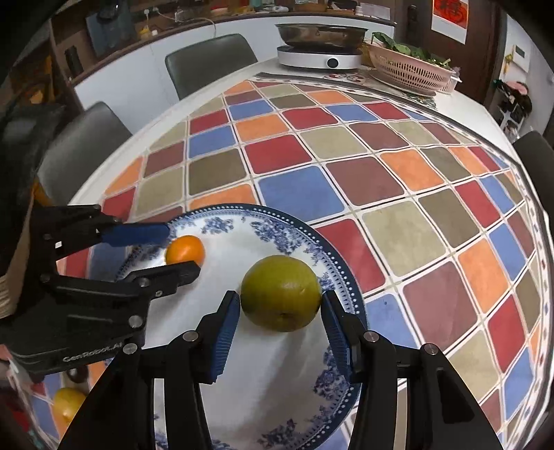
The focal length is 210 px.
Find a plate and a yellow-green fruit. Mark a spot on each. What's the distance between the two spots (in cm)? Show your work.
Plate: at (281, 393), depth ~ 11.4 cm
Yellow-green fruit: at (279, 289), depth ~ 10.7 cm
Offset across the image ~ 7.6 cm
Depth offset = 11.4 - 10.7 = 0.7 cm
Straight-line distance = sqrt(offset across the image**2 + depth offset**2) = sqrt(7.6**2 + 0.7**2) = 7.6 cm
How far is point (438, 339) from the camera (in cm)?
12.1
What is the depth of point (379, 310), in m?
0.141
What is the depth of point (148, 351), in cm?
6.5
